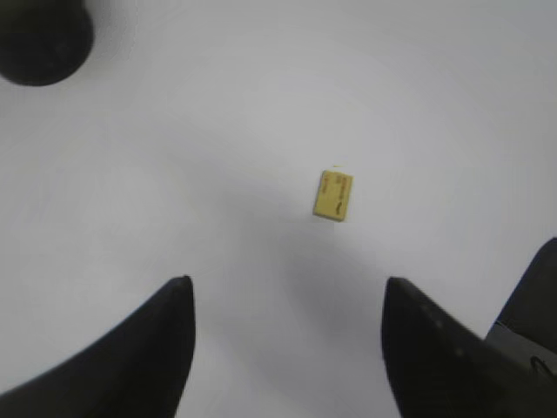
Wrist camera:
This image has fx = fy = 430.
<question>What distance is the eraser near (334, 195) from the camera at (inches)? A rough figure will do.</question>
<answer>Around 11 in</answer>
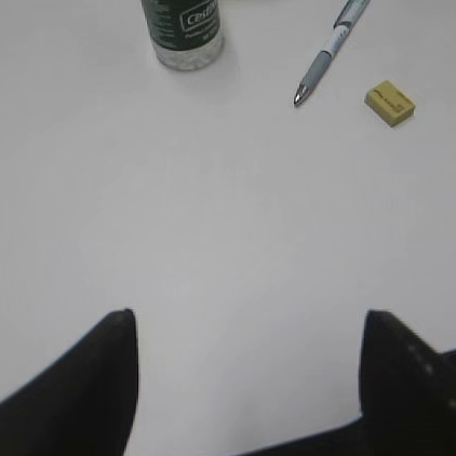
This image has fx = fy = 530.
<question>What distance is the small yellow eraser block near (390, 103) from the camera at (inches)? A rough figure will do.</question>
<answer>Around 16 in</answer>
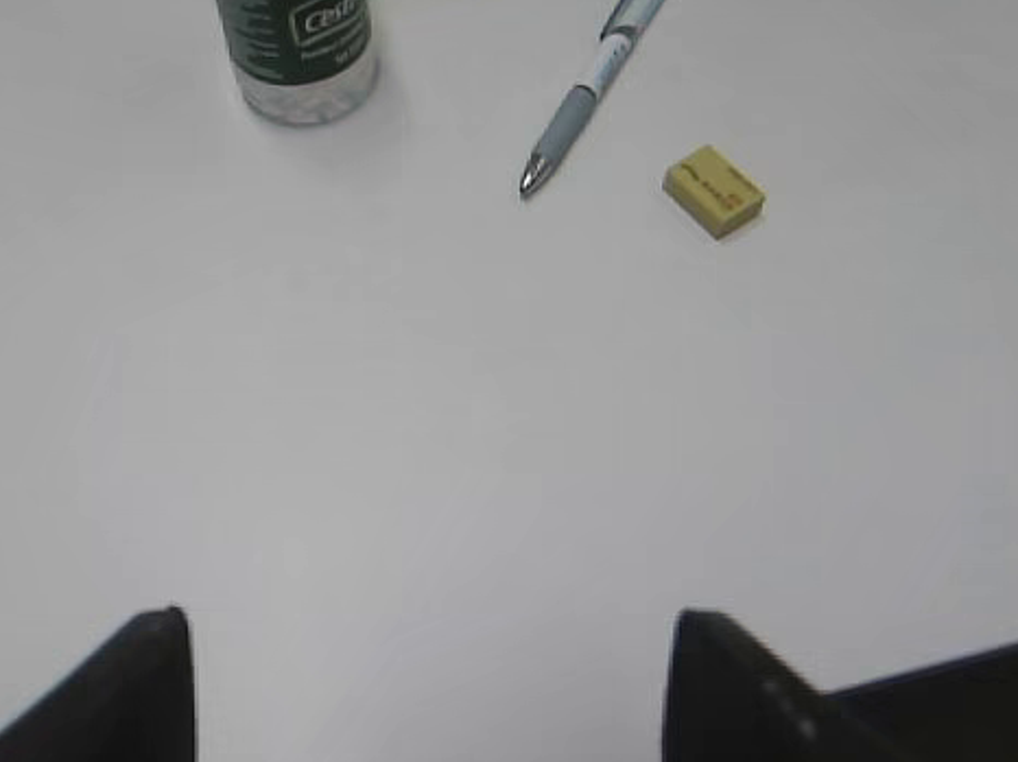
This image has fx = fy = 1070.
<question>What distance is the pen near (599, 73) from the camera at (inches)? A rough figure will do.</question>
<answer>Around 17 in</answer>
